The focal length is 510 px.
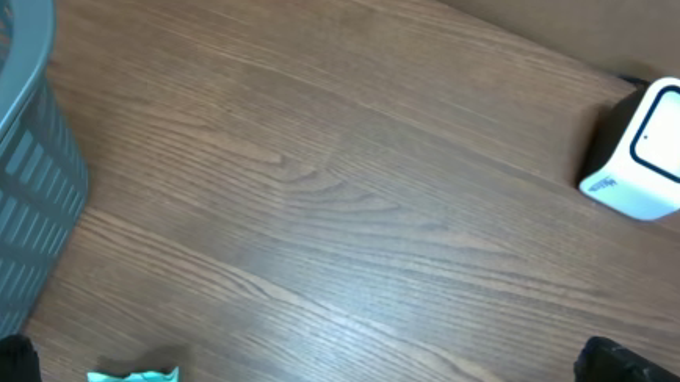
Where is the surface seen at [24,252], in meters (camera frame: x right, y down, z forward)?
(-0.218, 0.043, 0.334)

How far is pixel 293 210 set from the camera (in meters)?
0.505

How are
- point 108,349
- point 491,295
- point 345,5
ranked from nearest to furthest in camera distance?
point 108,349
point 491,295
point 345,5

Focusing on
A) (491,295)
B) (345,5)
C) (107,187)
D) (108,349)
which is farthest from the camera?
(345,5)

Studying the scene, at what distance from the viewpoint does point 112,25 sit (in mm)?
519

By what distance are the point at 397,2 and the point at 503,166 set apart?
0.225 m

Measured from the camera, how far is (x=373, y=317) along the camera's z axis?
0.493 meters

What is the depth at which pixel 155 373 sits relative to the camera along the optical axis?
42.2cm

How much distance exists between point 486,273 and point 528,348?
0.270ft

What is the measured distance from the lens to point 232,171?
50.3cm

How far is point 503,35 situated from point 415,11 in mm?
109

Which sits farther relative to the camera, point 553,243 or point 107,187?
point 553,243

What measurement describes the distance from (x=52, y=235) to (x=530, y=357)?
451 millimetres

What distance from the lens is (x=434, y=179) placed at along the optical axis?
0.546 m

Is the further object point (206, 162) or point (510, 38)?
point (510, 38)

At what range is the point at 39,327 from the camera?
1.407 ft

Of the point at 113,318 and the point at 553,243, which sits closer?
the point at 113,318

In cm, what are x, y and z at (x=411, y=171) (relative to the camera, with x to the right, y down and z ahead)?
(7.4, -2.1, 54.3)

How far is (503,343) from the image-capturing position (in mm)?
513

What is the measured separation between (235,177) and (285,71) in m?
0.132

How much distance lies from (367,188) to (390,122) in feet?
0.263

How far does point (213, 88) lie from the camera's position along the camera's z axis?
52.3 cm

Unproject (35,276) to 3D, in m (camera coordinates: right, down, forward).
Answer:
(-0.238, 0.067, 0.379)
